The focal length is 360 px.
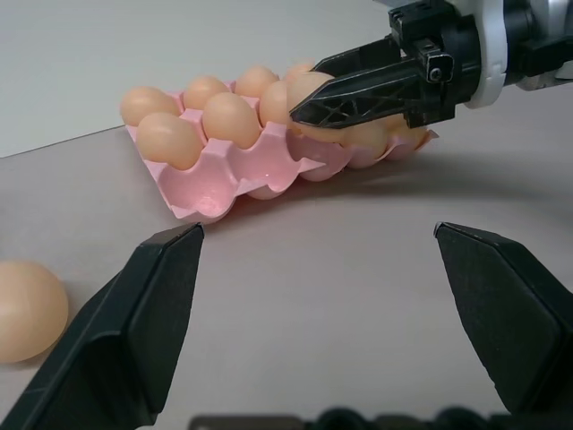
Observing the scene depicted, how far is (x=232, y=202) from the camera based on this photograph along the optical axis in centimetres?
22.9

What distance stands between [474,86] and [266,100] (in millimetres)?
143

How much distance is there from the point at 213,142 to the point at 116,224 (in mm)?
85

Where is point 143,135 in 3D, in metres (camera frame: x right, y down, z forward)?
(-0.096, -0.054, 0.236)

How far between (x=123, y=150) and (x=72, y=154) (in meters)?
0.038

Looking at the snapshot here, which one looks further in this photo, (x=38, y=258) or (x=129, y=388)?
(x=38, y=258)

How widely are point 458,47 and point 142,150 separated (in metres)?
0.202

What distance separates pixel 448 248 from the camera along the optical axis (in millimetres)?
99

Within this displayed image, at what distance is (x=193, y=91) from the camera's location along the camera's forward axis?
27.8 cm

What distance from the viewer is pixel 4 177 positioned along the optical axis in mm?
250

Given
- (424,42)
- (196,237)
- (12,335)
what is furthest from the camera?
(424,42)

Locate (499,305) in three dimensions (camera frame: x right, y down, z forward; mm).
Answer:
(46, 19, 75)

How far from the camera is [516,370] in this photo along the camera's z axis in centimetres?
7.0

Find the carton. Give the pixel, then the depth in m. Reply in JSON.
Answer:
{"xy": [224, 180], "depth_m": 0.243}

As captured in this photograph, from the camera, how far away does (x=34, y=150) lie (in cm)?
27.5

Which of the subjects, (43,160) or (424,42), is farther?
(43,160)

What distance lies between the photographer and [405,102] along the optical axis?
20.5cm

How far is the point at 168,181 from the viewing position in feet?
0.762
